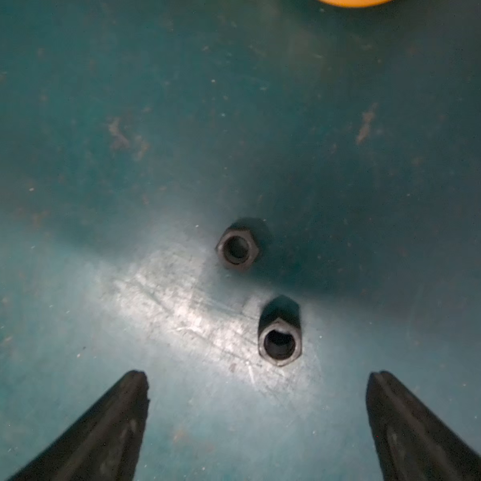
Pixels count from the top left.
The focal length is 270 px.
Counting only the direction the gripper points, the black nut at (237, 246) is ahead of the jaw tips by 2.1 in.
